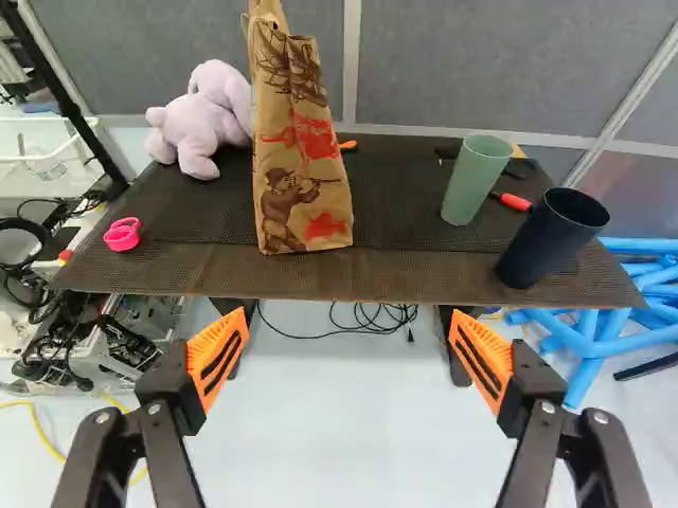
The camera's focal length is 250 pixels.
### How far is the table at <412, 277> from where the picture was taken? (in inches) Round it. Format: JSON
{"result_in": 19}

### How far is the spot at pixel <514, 392> from where the picture was taken? (in inches) Round it. Format: JSON
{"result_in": 4}

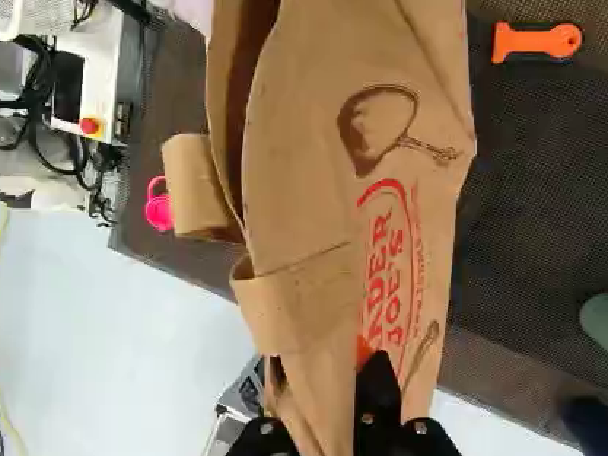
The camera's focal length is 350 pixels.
### How far is the spot at pixel <594, 313> from where the picture was taken? (in inches) Round it. Format: JSON
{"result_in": 17}

### How far is the spot at pixel <544, 398> from where the picture was taken? (in inches) Round it. Format: JSON
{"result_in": 20}

